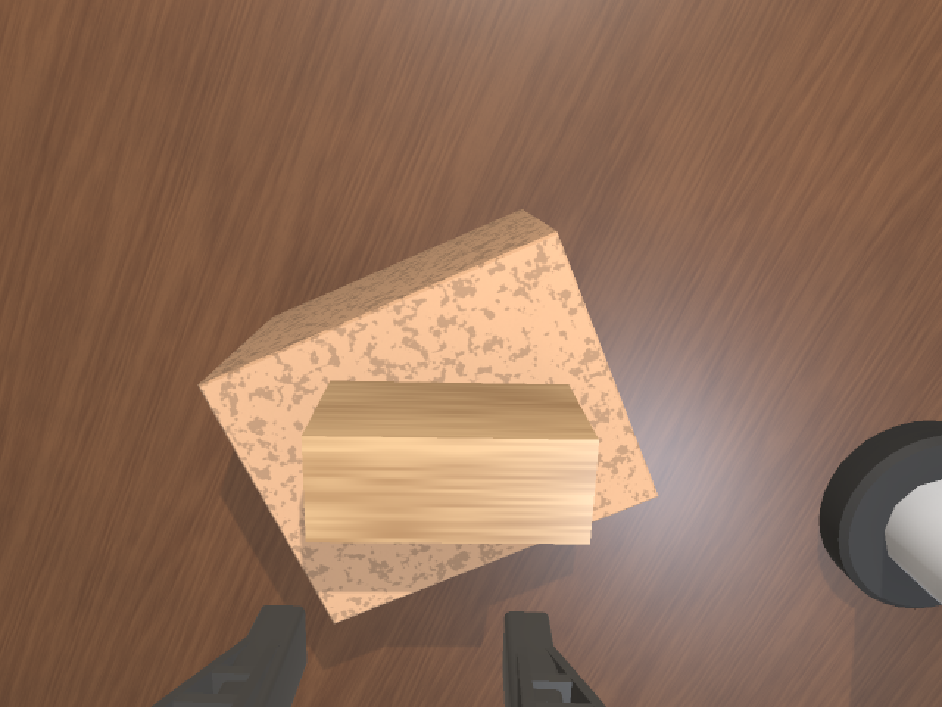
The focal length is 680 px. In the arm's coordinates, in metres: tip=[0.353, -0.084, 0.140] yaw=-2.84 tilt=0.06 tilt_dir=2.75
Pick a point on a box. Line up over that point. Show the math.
Box: at (421, 333)
Going straight down, the gripper lands at: (418, 482)
Error right in the picture: about -0.001 m
Error up in the picture: about 0.027 m
Picture right, in the arm's axes = (cos(yaw), sin(yaw)) = (cos(-2.84), sin(-2.84)) = (-0.955, -0.297)
Picture up, in the arm's axes = (-sin(yaw), cos(yaw)) = (0.297, -0.955)
Move = error right * picture right + error up * picture up = -0.001 * (-0.955, -0.297) + 0.027 * (0.297, -0.955) = (0.009, -0.025) m
Goal = tip + move = (0.353, -0.084) + (0.009, -0.025) = (0.362, -0.109) m
Distance to move = sqrt(0.009^2 + (-0.025)^2) = 0.027 m
Lined up before the move (within 0.02 m)? 0.027 >= 0.02, so no
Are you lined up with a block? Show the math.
Block: at (449, 464)
Going straight down, the gripper lands at: (418, 482)
Error right in the picture: about 0.008 m
Error up in the picture: about 0.005 m
Picture right, in the arm's axes = (cos(yaw), sin(yaw)) = (cos(-2.84), sin(-2.84)) = (-0.955, -0.297)
Picture up, in the arm's axes = (-sin(yaw), cos(yaw)) = (0.297, -0.955)
Move = error right * picture right + error up * picture up = 0.008 * (-0.955, -0.297) + 0.005 * (0.297, -0.955) = (-0.006, -0.007) m
Goal = tip + move = (0.353, -0.084) + (-0.006, -0.007) = (0.347, -0.091) m
Distance to move = sqrt((-0.006)^2 + (-0.007)^2) = 0.009 m
Lined up (within 0.02 m)? 0.009 < 0.02, so yes
